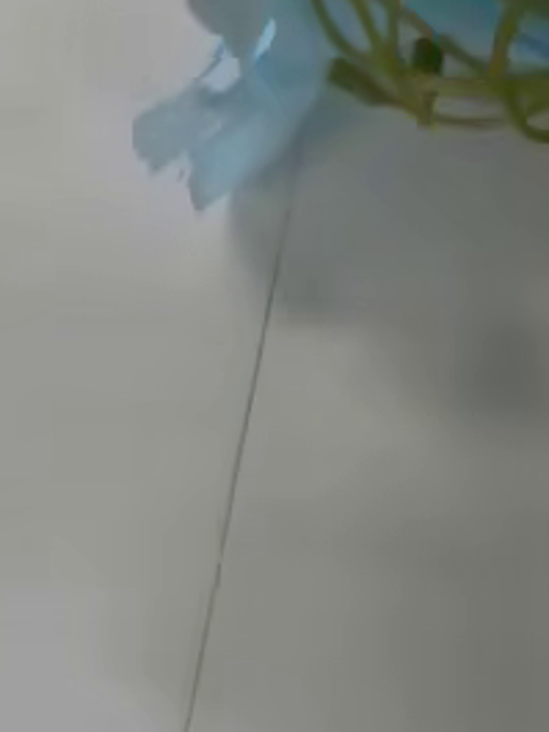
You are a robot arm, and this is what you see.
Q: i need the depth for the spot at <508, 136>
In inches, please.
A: 5.9 in or so.
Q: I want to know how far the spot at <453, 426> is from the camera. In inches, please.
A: 5.6 in from the camera.
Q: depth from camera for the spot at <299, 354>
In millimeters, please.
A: The camera is 150 mm from the spot at <299, 354>.
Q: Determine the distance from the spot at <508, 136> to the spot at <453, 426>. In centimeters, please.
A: Roughly 4.2 cm in a straight line.
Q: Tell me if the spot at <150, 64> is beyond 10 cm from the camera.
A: yep
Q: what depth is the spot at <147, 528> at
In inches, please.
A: 5.9 in, roughly.
